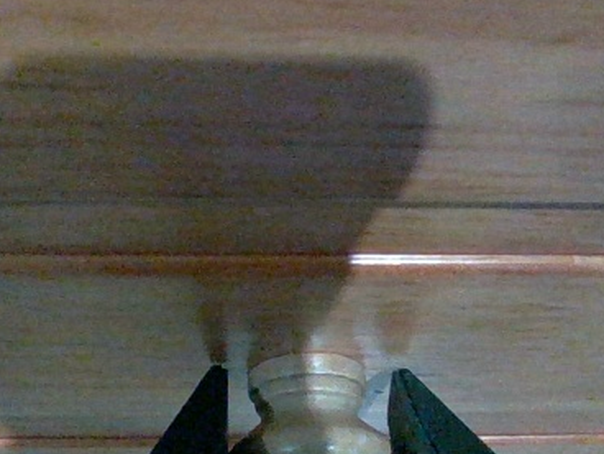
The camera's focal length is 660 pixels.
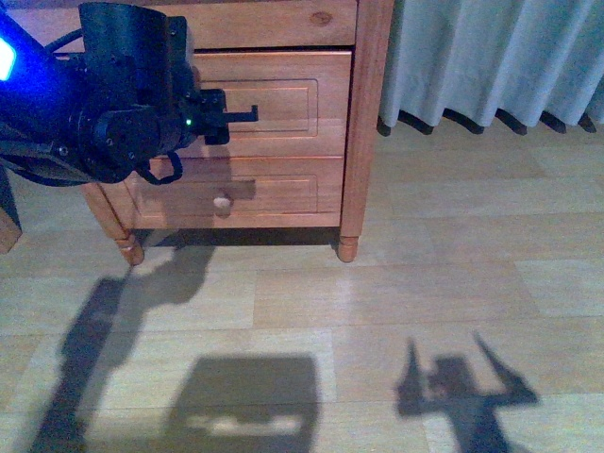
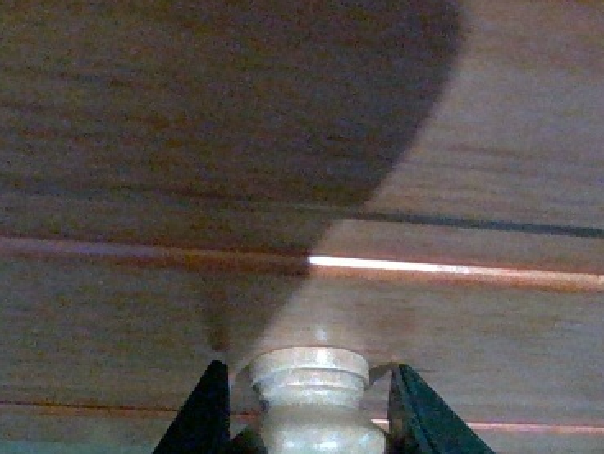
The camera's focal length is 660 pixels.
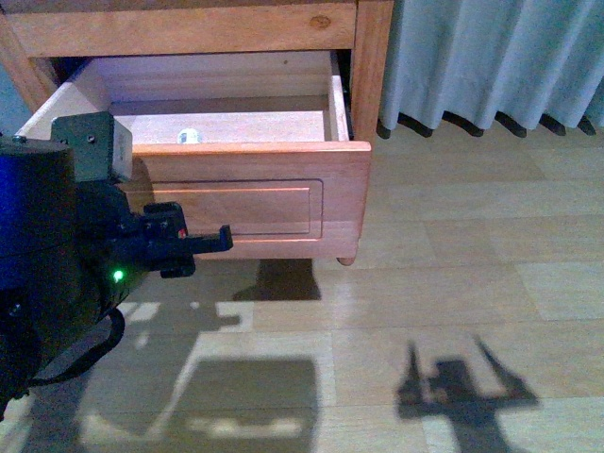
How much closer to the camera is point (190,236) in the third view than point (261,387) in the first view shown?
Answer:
2.3 centimetres
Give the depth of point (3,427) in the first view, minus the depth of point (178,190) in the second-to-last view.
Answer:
5.0 centimetres
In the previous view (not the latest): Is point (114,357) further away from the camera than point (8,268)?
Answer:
yep
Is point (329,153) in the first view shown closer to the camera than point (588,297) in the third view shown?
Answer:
yep
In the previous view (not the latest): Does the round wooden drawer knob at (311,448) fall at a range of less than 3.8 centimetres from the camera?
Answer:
nope
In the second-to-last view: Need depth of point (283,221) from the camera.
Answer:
6.7 centimetres
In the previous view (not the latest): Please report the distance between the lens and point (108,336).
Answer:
8.7 centimetres
